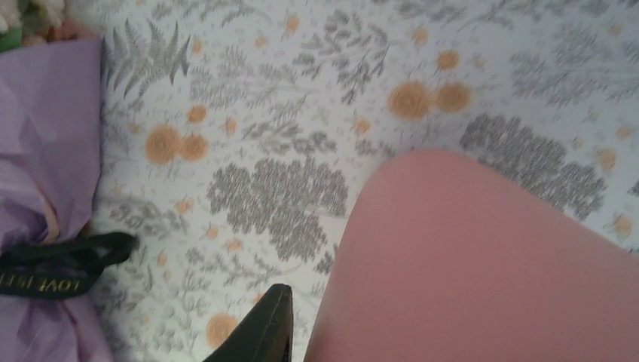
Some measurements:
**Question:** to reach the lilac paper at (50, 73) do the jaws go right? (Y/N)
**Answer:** N

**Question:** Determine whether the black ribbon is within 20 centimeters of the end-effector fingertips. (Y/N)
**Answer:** N

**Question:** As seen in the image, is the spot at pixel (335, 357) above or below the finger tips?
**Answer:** below

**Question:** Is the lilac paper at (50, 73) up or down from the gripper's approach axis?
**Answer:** up

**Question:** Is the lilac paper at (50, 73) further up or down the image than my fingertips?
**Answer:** up

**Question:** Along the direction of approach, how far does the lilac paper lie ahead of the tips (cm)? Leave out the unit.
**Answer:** 26.8

